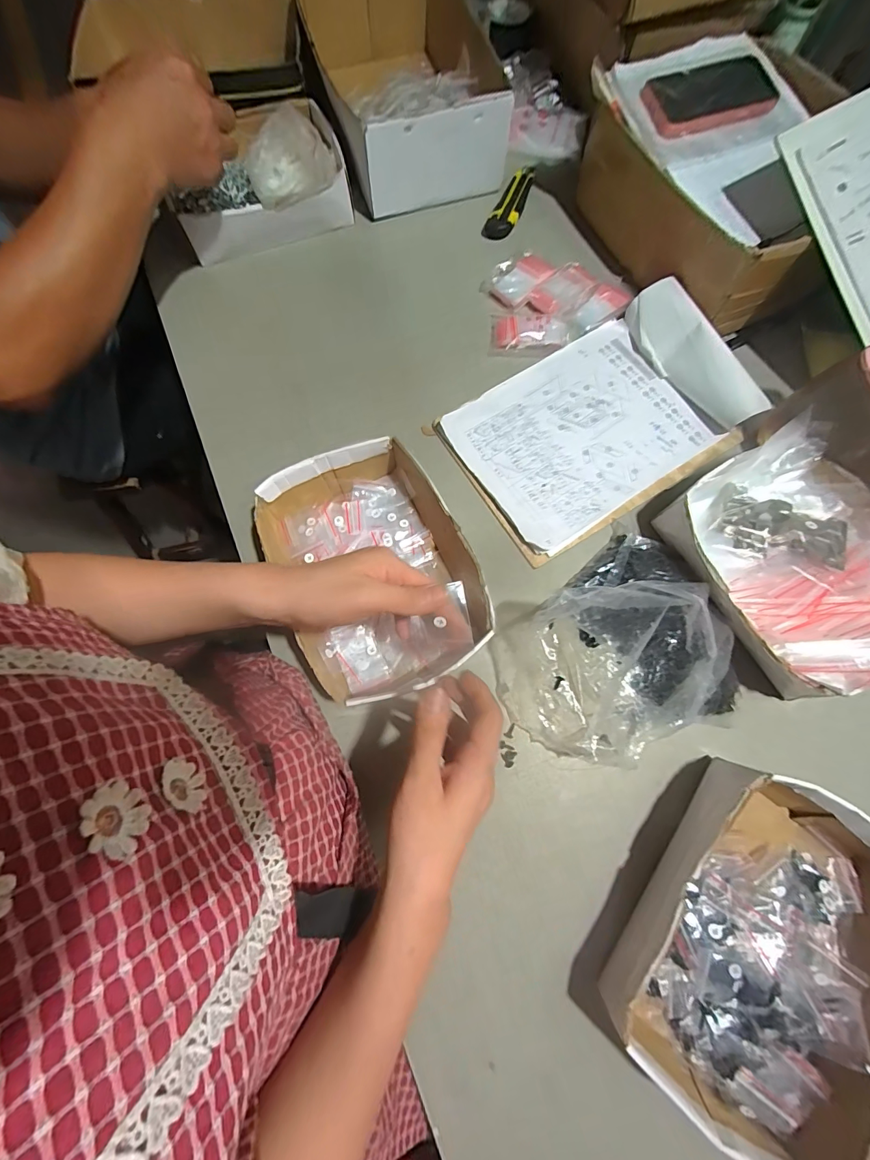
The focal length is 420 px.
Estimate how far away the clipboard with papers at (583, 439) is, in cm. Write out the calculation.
Edge pixels: (483, 501), (727, 346)
Real size across the view ~ 34.0 cm
Size in pixels = sqrt((727 - 483)**2 + (501 - 346)**2) = 289 px
Depth = focal length * real size / size in pixels = 420 * 34.0 / 289 = 49.4 cm
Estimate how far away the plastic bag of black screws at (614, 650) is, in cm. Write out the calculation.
Edge pixels: (504, 709), (709, 593)
Real size across the view ~ 22.1 cm
Size in pixels = sqrt((709 - 504)**2 + (709 - 593)**2) = 236 px
Depth = focal length * real size / size in pixels = 420 * 22.1 / 236 = 39.3 cm
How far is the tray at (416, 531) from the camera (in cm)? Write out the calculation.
Edge pixels: (331, 450), (422, 689)
Real size across the view ~ 26.5 cm
Size in pixels = sqrt((422 - 331)**2 + (689 - 450)**2) = 256 px
Depth = focal length * real size / size in pixels = 420 * 26.5 / 256 = 43.5 cm
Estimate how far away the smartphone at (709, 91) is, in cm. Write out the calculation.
Edge pixels: (647, 114), (772, 81)
Real size across the view ~ 15.0 cm
Size in pixels = sqrt((772 - 647)**2 + (114 - 81)**2) = 129 px
Depth = focal length * real size / size in pixels = 420 * 15.0 / 129 = 48.8 cm
